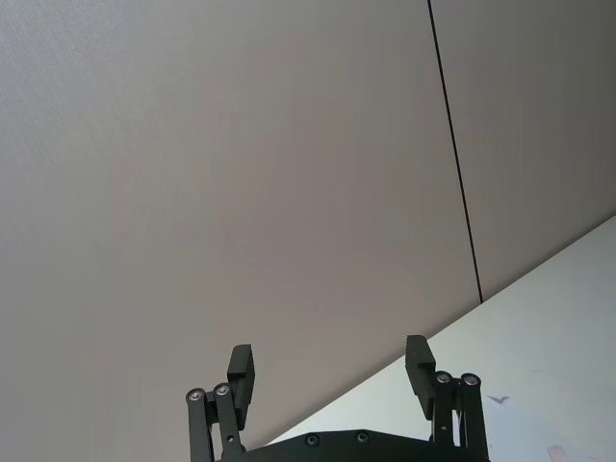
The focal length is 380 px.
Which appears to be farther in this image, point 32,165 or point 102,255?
point 102,255

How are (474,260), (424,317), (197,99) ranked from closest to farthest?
(197,99) < (424,317) < (474,260)

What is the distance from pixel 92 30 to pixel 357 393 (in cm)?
40.8

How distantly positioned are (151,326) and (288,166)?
0.614 ft

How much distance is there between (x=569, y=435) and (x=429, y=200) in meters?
0.253

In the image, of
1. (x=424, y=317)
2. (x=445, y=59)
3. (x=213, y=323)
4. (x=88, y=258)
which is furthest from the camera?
(x=424, y=317)

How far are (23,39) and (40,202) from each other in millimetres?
114

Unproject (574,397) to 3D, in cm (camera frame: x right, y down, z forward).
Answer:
(23.7, 15.4, 33.7)

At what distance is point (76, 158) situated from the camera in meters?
0.285

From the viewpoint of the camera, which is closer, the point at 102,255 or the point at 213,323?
the point at 102,255

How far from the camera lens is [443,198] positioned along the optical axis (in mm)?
452

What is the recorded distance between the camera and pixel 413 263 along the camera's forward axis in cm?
44.5

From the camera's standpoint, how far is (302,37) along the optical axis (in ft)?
1.155

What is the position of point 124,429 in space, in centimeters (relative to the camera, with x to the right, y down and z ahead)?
(-15.9, 17.6, 32.4)

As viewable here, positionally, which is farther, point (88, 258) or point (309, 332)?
point (309, 332)

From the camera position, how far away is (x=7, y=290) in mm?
276

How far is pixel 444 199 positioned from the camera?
1.488 feet

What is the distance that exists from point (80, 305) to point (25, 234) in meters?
0.067

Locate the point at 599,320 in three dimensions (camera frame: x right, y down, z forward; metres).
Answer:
(0.323, 0.107, 0.418)

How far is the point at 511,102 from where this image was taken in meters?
0.483

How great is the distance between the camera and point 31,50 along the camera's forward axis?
0.870 ft

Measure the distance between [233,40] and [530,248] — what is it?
0.478 meters

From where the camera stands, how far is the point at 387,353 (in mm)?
443
